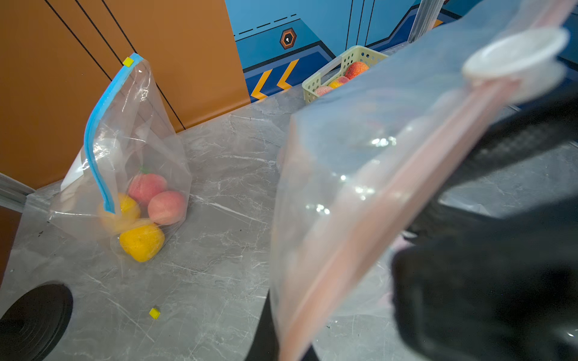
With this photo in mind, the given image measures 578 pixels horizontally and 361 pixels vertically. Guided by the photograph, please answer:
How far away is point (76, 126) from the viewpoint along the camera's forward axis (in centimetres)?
45.4

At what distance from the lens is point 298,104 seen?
0.55m

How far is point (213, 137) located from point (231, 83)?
14.4 centimetres

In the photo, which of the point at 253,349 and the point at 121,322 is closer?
the point at 253,349

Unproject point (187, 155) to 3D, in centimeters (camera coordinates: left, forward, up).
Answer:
(23.4, 49.6, 5.0)

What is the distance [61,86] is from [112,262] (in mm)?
337

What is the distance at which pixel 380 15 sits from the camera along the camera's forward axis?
1.917 feet

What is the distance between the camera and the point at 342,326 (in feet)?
0.96

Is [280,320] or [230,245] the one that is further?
[230,245]

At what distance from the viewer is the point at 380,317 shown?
295 millimetres

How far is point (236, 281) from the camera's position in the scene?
0.34 m

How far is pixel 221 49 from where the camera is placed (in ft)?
1.54

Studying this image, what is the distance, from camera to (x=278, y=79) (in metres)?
0.59

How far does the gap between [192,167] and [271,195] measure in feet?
0.67

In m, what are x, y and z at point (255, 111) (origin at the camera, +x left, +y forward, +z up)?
(0.075, 0.554, 0.168)

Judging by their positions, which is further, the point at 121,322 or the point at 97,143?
the point at 121,322

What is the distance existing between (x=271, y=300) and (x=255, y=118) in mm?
502
